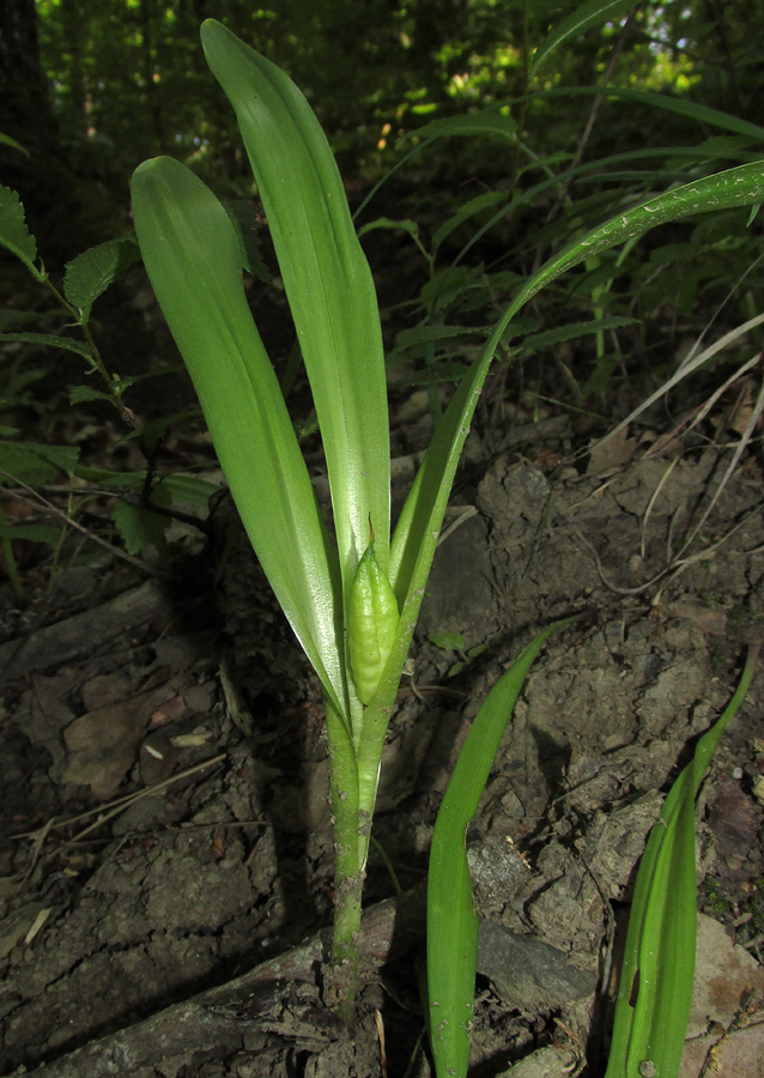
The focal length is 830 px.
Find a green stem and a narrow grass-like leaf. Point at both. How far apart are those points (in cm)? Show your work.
Green stem: at (345, 868), depth ≈ 19.9 cm
Narrow grass-like leaf: at (316, 288), depth ≈ 19.4 cm
Difference in the image plane ≈ 13.8 cm
Depth difference = 19.9 - 19.4 = 0.5 cm
Total distance = √(difference in the image plane² + depth difference²) = √(13.8² + 0.5²) = 13.8 cm
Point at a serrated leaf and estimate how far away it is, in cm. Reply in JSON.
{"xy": [97, 271], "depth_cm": 24.2}
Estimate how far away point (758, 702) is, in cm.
26.7
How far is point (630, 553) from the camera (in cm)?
32.6
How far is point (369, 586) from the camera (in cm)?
17.5
